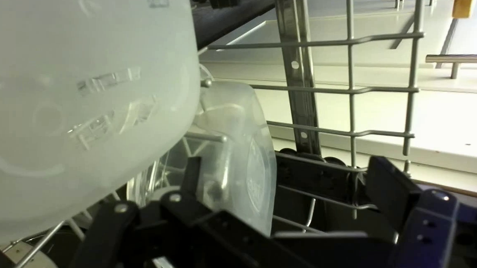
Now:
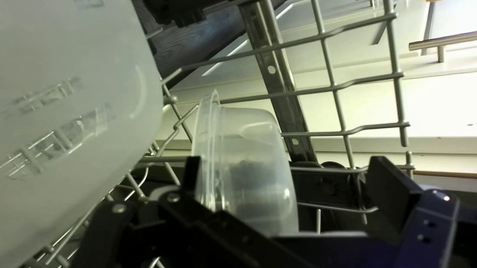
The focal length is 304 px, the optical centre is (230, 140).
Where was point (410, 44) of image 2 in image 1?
[427, 56]
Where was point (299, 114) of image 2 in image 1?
[312, 109]
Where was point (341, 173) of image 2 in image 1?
[341, 170]
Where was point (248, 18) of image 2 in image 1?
[282, 11]
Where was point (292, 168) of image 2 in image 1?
[295, 160]
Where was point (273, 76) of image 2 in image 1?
[296, 71]
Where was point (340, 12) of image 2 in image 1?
[364, 7]
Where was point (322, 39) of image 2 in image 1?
[349, 44]
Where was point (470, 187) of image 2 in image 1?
hidden
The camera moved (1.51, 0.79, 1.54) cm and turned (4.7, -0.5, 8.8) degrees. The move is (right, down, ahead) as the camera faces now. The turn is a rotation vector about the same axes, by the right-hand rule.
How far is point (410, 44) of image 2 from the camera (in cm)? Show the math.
Match in image 1: (427, 56)
Lens distortion: small
Corrected for the turn = (427, 56) rotated by (-4.7, 0.5, -8.8) degrees = (413, 53)
Parallax in y = 53 - 44 = 9 px, too small to triangulate
Depth by eye ≈ 43.2 cm
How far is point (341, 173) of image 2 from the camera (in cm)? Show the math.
Match in image 1: (341, 170)
Lens distortion: small
Corrected for the turn = (341, 170) rotated by (-4.7, 0.5, -8.8) degrees = (350, 178)
Parallax in x = 350 - 341 = 9 px, too small to triangulate
Depth by eye ≈ 29.0 cm
